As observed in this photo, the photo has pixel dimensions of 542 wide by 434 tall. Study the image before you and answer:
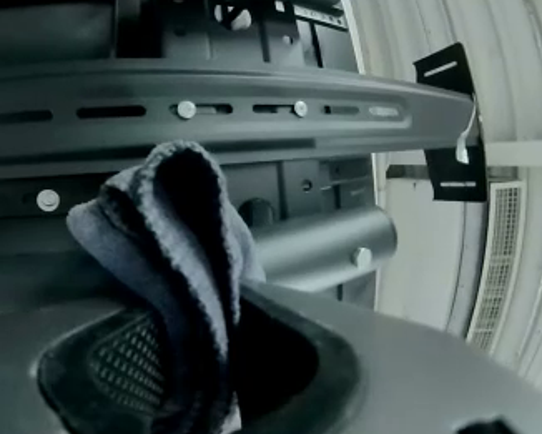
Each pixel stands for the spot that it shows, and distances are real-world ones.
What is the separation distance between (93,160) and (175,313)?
10.6cm

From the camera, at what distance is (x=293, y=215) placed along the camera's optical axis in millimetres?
200

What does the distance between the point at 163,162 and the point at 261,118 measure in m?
0.118

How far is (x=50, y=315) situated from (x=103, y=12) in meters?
0.239

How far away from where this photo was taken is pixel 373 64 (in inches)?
62.46

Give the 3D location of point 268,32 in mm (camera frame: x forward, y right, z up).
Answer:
(169, 5, 145)

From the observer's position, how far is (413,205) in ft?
4.264

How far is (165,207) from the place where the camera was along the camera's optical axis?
73mm

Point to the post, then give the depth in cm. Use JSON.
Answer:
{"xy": [325, 236], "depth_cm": 16.7}

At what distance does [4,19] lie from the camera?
0.301ft

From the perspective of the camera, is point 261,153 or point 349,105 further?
point 349,105

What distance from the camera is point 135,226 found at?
7.7 centimetres

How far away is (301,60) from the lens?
18.5cm

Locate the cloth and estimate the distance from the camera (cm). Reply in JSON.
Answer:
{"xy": [172, 236], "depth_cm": 7.1}

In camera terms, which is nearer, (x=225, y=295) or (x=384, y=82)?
(x=225, y=295)

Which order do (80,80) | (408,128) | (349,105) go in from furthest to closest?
(408,128) > (349,105) > (80,80)

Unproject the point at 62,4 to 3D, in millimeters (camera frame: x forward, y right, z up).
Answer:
(117, -173, 180)

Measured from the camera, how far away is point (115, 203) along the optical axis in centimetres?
7.5

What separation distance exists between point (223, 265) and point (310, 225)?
9.7 cm

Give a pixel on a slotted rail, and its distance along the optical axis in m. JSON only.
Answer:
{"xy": [202, 113], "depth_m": 0.151}
